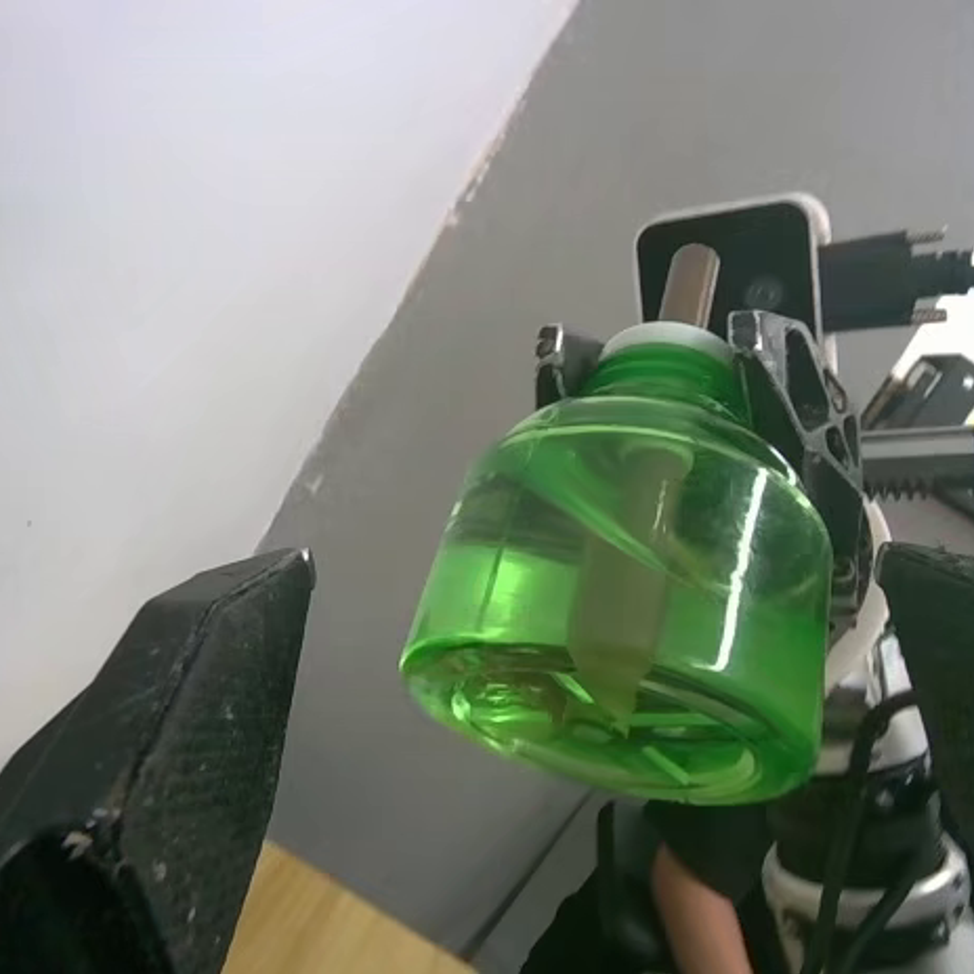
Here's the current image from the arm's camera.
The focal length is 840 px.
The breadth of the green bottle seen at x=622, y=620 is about 5.0 cm.
